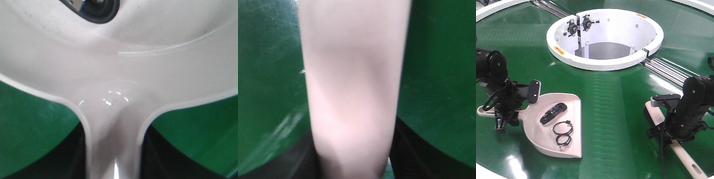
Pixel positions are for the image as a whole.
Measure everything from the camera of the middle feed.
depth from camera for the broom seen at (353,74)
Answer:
about 3.0 in
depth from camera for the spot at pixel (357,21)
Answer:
about 2.7 in
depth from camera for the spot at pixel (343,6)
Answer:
about 2.7 in
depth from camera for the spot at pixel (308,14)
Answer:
about 2.9 in
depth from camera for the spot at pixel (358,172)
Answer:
about 3.5 in
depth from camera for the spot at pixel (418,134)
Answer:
about 6.0 in
